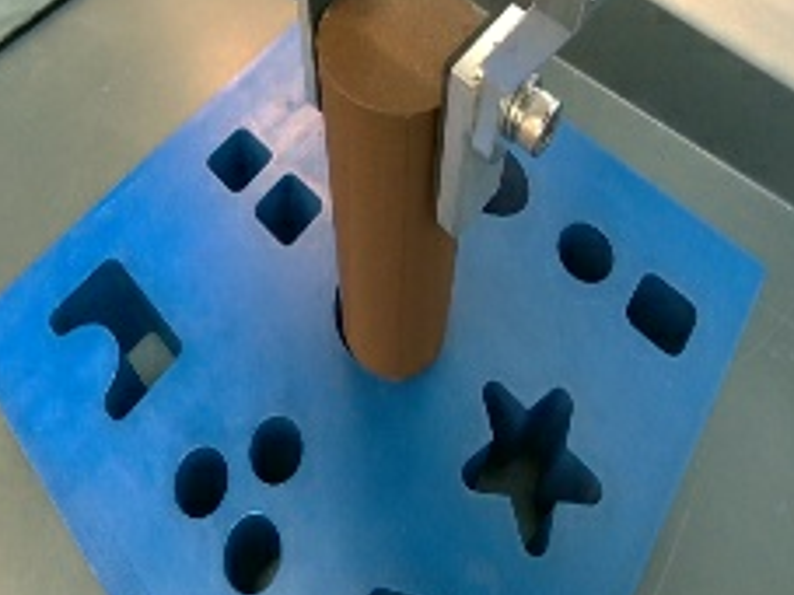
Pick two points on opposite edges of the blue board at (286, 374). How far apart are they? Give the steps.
Real span ≈ 24.9 cm
Opposite edges: (32, 269), (659, 529)
Span in pixels = √((659 − 32)² + (529 − 269)²) = 679 px
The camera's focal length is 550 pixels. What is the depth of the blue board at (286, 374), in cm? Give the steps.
Distance = focal length × real span / span in pixels = 550 × 24.9 / 679 = 20.2 cm
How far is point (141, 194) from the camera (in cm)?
24.3
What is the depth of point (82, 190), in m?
0.31
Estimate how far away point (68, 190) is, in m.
0.31
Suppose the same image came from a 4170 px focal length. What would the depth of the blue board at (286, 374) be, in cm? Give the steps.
Distance = focal length × real span / span in pixels = 4170 × 24.9 / 679 = 152.9 cm
